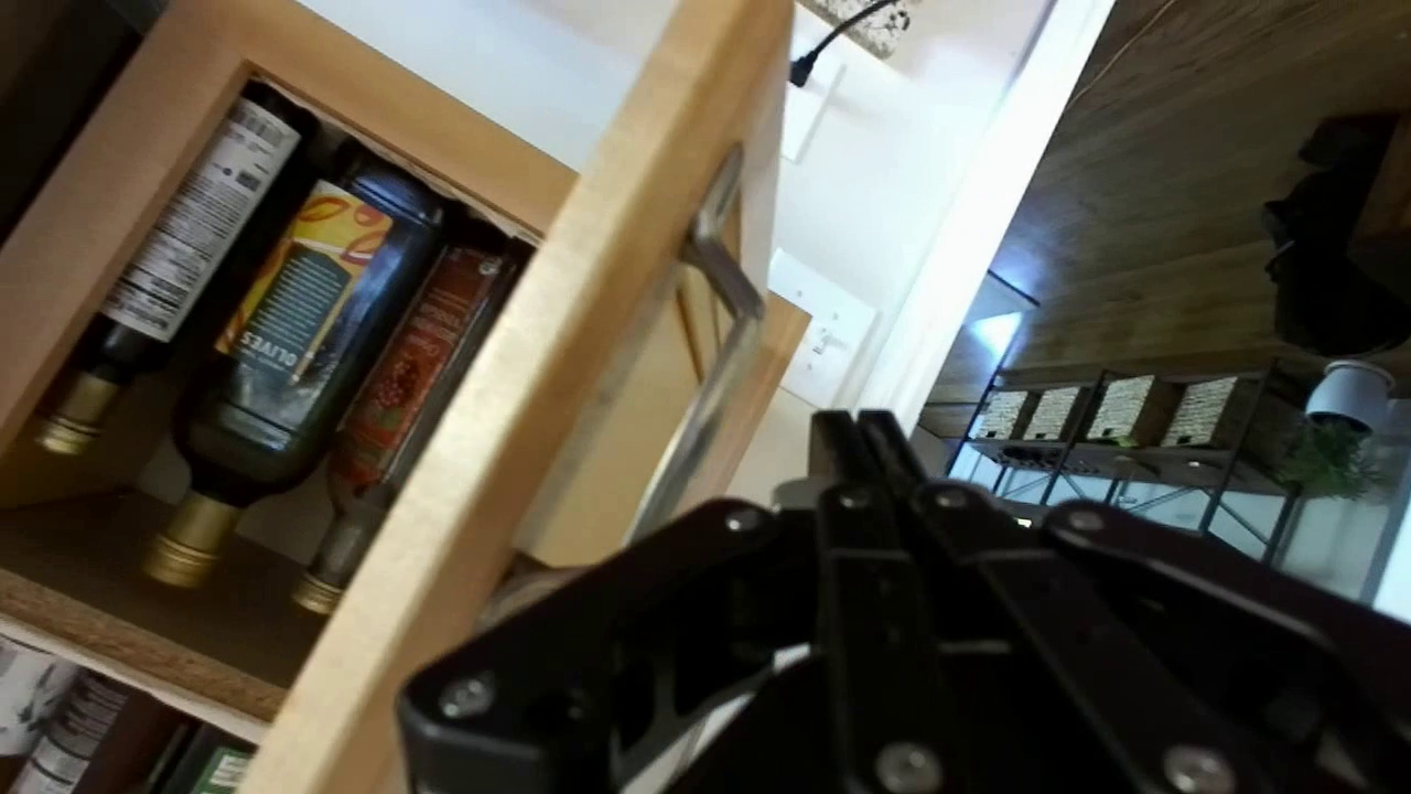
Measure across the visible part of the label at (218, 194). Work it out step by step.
True size ≈ 14.1 cm
Edge pixels: (132, 328), (271, 114)
Size in pixels = √((271 - 132)² + (328 - 114)²) = 255 px
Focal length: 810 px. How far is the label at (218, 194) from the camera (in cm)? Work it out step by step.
Distance = focal length · true size / size in pixels = 810 · 14.1 / 255 = 44.8 cm
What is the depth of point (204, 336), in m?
0.484
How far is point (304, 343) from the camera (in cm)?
45.7
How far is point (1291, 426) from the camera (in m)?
3.189
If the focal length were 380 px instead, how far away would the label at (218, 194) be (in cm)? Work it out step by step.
Distance = focal length · true size / size in pixels = 380 · 14.1 / 255 = 21.0 cm
